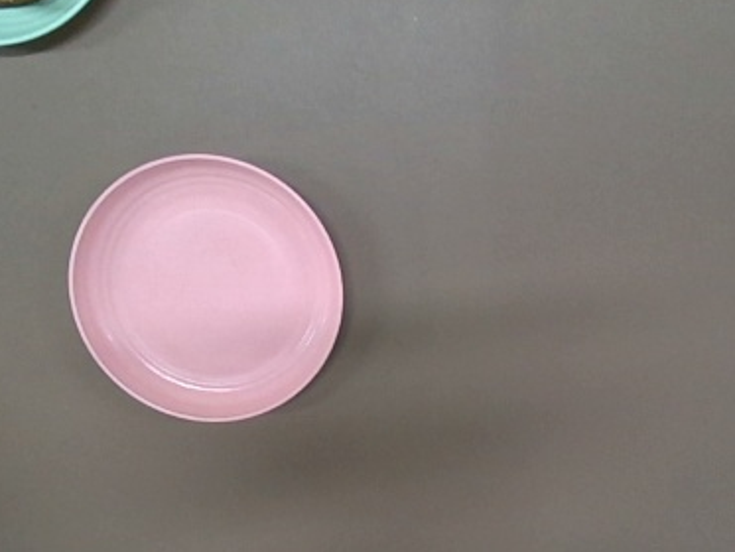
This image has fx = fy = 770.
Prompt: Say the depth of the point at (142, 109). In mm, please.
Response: 566mm.

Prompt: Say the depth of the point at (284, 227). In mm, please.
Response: 572mm.

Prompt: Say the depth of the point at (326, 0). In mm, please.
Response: 550mm.

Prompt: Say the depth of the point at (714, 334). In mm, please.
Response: 584mm.

